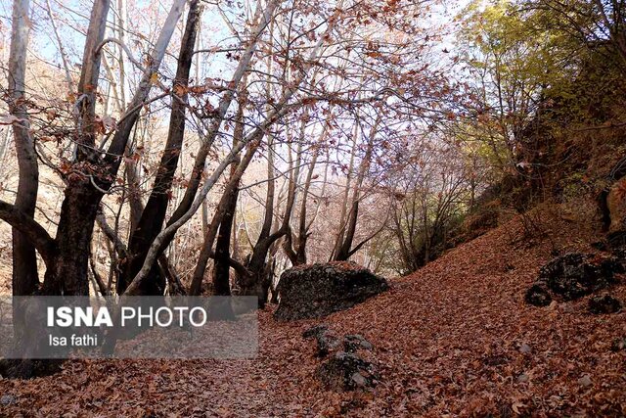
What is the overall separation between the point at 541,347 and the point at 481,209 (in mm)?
9738

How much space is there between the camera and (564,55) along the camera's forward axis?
755cm

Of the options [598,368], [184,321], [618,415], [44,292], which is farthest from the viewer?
[184,321]

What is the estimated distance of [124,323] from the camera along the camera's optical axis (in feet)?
25.9

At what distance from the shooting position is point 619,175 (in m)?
8.41

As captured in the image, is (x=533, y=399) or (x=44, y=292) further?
(x=44, y=292)

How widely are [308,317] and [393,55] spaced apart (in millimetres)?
6313

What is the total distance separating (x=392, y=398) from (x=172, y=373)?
10.1ft

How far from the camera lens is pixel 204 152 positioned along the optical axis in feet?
24.2

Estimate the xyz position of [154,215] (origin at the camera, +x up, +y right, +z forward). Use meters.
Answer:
(-0.12, -2.82, 7.58)

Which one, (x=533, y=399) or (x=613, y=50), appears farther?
(x=613, y=50)

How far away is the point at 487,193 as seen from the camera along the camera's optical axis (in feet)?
49.0

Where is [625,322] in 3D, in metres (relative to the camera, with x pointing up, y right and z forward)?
(-1.39, 3.82, 5.22)

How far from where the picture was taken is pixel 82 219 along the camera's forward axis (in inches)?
224

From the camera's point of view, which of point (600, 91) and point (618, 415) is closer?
point (618, 415)

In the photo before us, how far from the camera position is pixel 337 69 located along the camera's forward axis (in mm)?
6359

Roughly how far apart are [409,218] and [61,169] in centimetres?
1573

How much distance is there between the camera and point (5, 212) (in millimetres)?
5148

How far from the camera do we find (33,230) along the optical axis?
5.47 metres

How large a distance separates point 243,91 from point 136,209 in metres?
4.39

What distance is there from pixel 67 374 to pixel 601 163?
998cm

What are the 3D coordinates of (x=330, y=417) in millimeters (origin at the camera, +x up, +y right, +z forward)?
(-2175, 179, 4461)

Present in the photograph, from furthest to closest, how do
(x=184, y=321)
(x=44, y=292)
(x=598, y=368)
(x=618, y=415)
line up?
1. (x=184, y=321)
2. (x=44, y=292)
3. (x=598, y=368)
4. (x=618, y=415)
